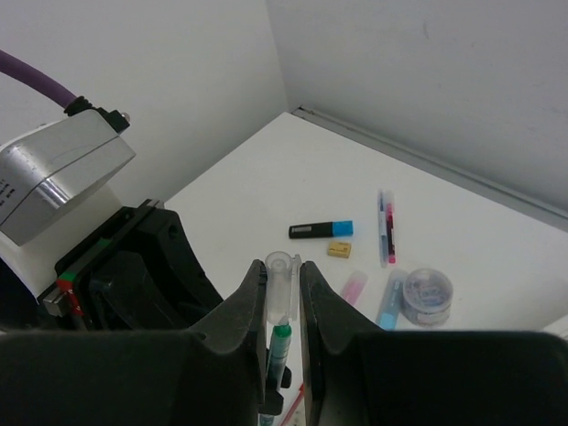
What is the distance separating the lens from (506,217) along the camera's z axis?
21.29 inches

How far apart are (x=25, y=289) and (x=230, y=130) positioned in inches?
28.82

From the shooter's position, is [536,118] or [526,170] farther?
[526,170]

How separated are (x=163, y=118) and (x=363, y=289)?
0.522 metres

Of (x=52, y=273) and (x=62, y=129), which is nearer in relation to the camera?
(x=62, y=129)

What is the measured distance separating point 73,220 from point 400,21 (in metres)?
0.598

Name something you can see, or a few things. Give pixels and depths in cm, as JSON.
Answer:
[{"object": "pink stick", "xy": [354, 286], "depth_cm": 51.2}, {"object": "blue stick", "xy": [390, 301], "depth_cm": 48.2}, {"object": "blue-ended highlighter", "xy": [321, 230], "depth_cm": 58.2}, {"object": "beige eraser", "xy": [338, 249], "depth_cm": 55.5}]

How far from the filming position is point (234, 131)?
0.885 metres

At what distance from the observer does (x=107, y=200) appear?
0.174 metres

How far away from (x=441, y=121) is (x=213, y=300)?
583 millimetres

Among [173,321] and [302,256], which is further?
[302,256]

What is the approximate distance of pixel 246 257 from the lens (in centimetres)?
59.2

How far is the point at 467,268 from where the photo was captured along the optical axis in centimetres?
50.2

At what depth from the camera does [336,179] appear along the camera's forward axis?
2.185 ft

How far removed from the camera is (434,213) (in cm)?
57.4

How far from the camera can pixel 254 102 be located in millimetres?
885

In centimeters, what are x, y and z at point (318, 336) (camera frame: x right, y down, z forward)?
(0.7, 2.6, 7.4)

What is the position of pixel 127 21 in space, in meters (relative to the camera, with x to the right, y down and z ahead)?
(-0.266, -0.326, 0.613)
